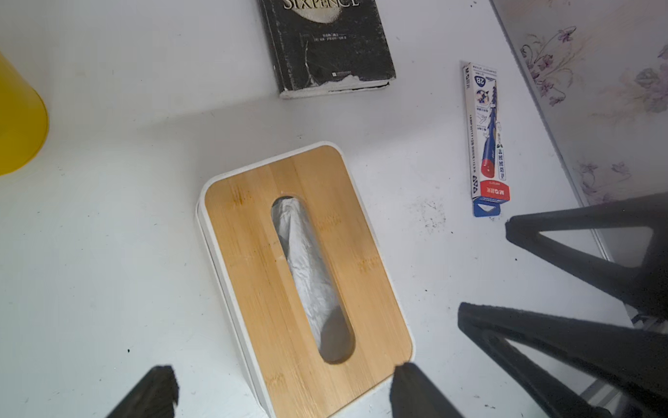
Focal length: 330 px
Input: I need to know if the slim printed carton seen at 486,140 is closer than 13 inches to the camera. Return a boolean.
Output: False
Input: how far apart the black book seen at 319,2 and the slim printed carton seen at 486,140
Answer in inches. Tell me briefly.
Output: ~10.8 inches
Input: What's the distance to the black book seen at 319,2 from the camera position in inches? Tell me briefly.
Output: Somewhere near 15.3 inches.
